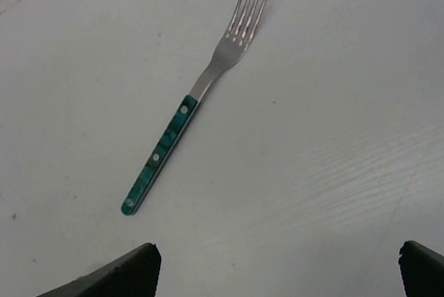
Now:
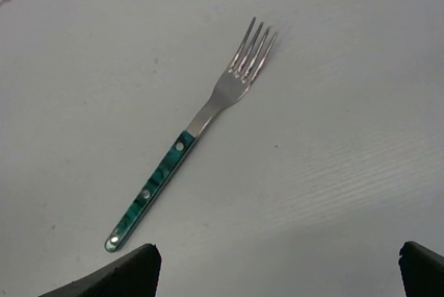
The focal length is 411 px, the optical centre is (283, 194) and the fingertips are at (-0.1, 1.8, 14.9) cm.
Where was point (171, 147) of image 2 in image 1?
[176, 111]
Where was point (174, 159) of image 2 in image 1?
[179, 122]
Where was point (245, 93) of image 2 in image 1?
[244, 54]
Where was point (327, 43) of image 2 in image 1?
out of view
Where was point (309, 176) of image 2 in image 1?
[307, 128]
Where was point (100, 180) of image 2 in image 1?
[114, 149]
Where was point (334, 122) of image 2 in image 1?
[328, 74]
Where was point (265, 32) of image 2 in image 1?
out of view
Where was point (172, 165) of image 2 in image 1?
[178, 127]
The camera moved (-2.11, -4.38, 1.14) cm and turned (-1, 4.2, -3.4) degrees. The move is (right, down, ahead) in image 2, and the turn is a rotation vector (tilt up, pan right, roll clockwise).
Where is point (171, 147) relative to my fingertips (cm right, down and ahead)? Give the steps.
Match in image 1: (176, 111)
Lens distortion: small
Without the rotation = (176, 111) rotated by (1, -4.2, 3.4) degrees = (148, 94)
Disparity in y = 94 - 147 = -53 px
Pixels from centre = 94 - 194 = -100 px
Depth = (focal length * move down - pixels from centre * move ahead) / disparity = (411 * (-4.38) - (-100) * 1.14) / (-53) = (-1800.18 - (-114)) / (-53) = -1686.18 / (-53) = 31.8 cm
Right of the camera = (x - centre x) * depth / focal length = (171 - 283) * 31.8 / 411 = -8.7 cm
Down from the camera = (y - centre y) * depth / focal length = (147 - 194) * 31.8 / 411 = -3.6 cm
From the fingertips = (right, down, depth) - fingertips = (-8.7, -3.6, 31.8) - (-0.1, 1.8, 14.9) = (-8.6, -5.4, 16.9) cm
Would closing now pinch that exact spot? no
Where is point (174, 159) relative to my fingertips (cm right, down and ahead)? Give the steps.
Match in image 1: (179, 122)
Lens distortion: small
Without the rotation = (179, 122) rotated by (1, -4.2, 3.4) degrees = (151, 106)
Disparity in y = 106 - 159 = -53 px
Pixels from centre = 106 - 194 = -88 px
Depth = (focal length * move down - pixels from centre * move ahead) / disparity = (411 * (-4.38) - (-88) * 1.14) / (-53) = (-1800.18 - (-100.32)) / (-53) = -1699.86 / (-53) = 32.1 cm
Right of the camera = (x - centre x) * depth / focal length = (174 - 283) * 32.1 / 411 = -8.5 cm
Down from the camera = (y - centre y) * depth / focal length = (159 - 194) * 32.1 / 411 = -2.7 cm
From the fingertips = (right, down, depth) - fingertips = (-8.5, -2.7, 32.1) - (-0.1, 1.8, 14.9) = (-8.4, -4.5, 17.2) cm
Would closing now pinch that exact spot? no
